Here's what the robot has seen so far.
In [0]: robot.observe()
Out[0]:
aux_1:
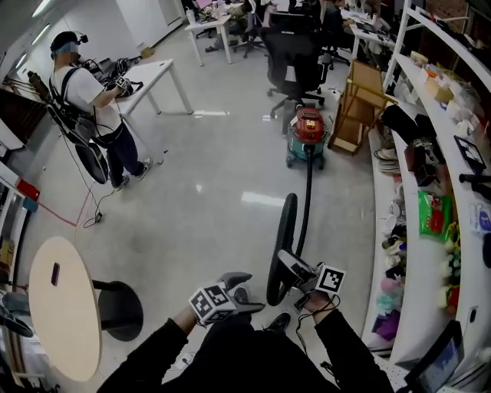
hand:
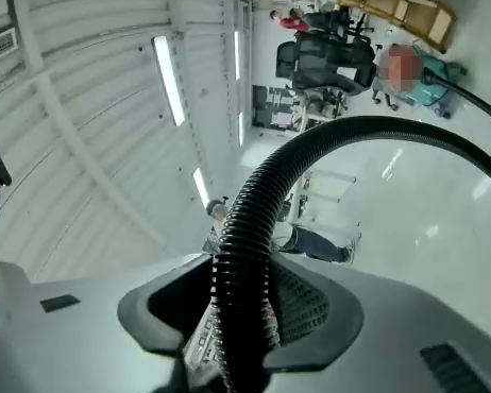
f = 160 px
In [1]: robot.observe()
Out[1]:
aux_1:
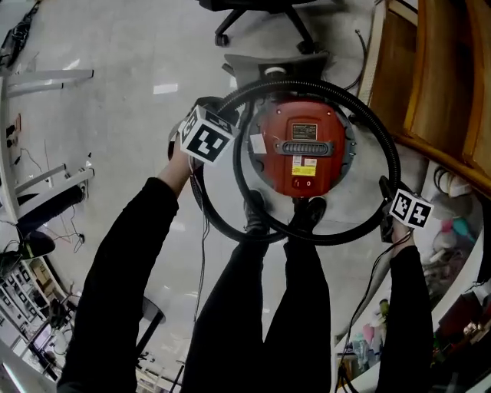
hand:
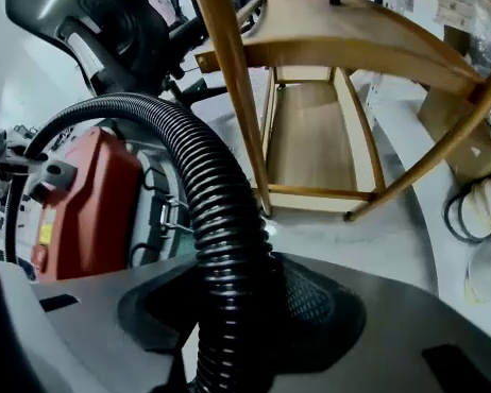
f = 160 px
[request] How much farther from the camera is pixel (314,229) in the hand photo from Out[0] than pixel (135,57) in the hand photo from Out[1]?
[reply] 1.28 m
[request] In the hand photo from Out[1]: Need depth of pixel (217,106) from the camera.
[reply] Around 0.82 m
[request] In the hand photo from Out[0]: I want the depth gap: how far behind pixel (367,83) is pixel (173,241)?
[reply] Around 2.61 m
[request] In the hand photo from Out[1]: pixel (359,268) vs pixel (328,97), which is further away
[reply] Pixel (328,97)
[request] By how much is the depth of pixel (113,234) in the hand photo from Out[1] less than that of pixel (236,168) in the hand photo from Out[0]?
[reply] 5.31 m
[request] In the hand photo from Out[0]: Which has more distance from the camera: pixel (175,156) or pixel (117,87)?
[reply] Pixel (175,156)
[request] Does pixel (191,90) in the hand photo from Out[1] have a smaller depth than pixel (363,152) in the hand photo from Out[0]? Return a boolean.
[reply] True
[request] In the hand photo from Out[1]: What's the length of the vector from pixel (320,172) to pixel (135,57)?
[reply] Around 0.67 m
